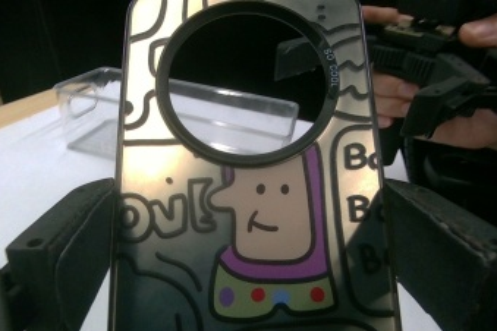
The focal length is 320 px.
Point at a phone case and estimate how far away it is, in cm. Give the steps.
Position in the image: (251, 265)
Edges: (116, 175), (380, 175)
Size in the image = 380 - 116 = 264 px
Physical size ≈ 6.9 cm
Distance from the camera = focal length * physical size / size in the image = 320 * 6.9 / 264 = 8.4 cm
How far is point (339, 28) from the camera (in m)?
0.09
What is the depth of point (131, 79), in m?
0.09
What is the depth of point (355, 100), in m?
0.09
